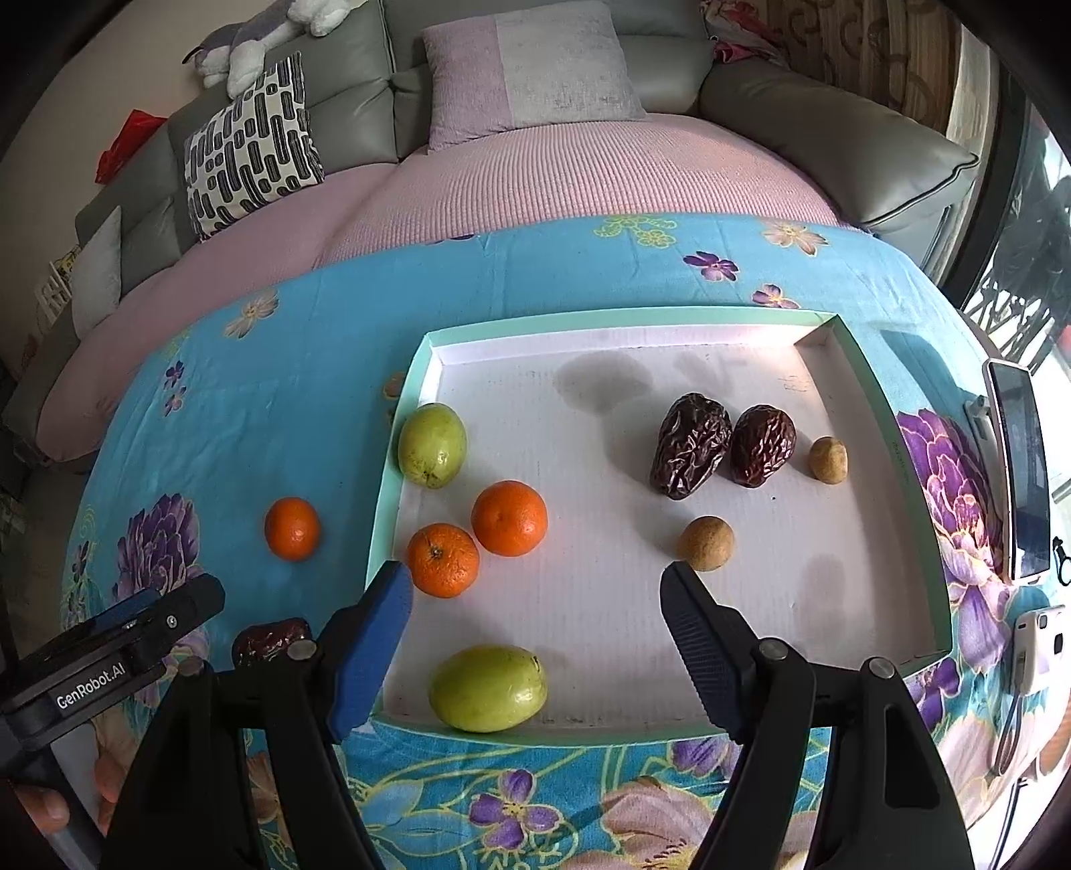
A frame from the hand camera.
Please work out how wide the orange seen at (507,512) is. 0.035 meters.
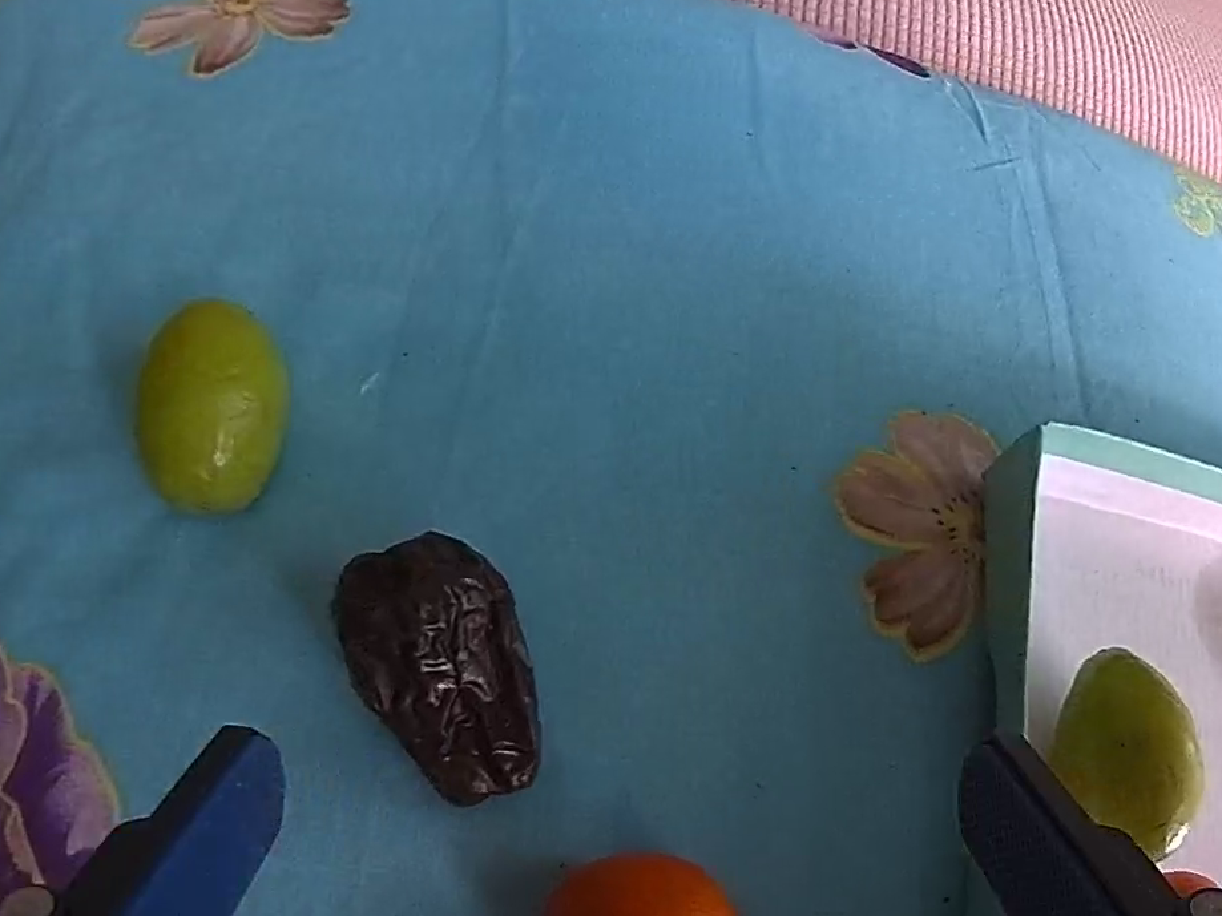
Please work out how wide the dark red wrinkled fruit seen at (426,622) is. 0.034 meters.
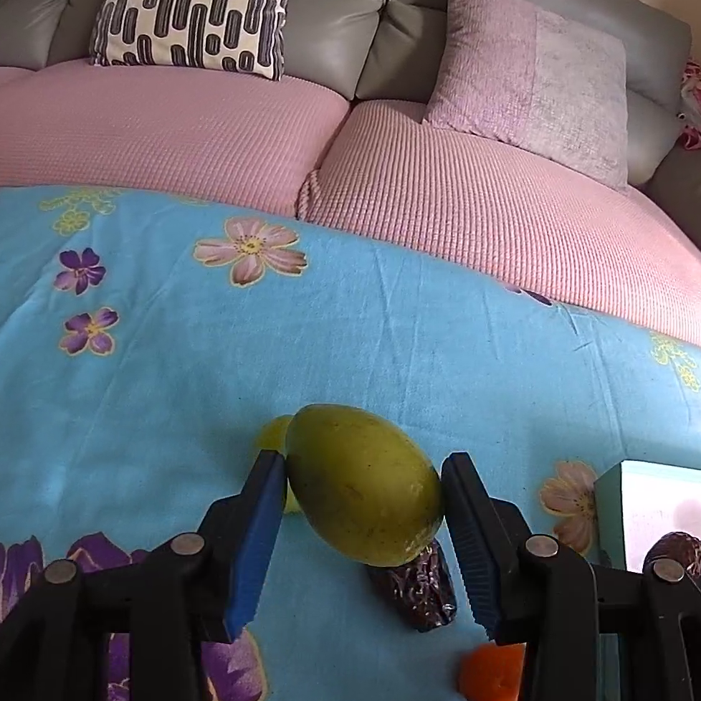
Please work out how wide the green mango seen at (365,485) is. 0.036 meters.
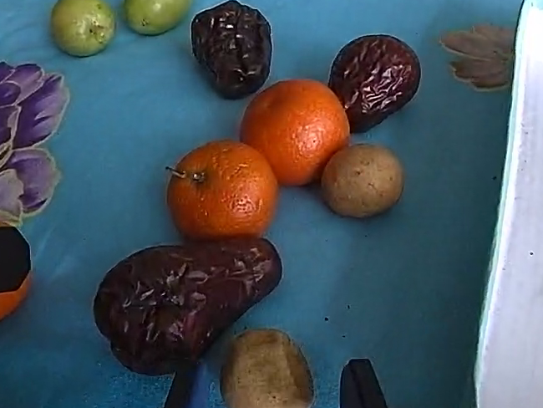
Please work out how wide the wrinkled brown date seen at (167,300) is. 0.029 meters.
